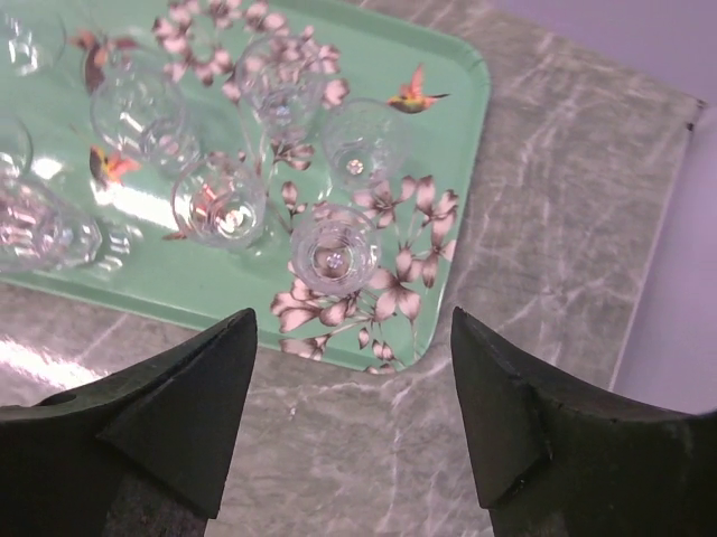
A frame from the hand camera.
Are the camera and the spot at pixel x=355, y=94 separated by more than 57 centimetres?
no

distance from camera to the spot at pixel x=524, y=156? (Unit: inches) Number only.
16.3

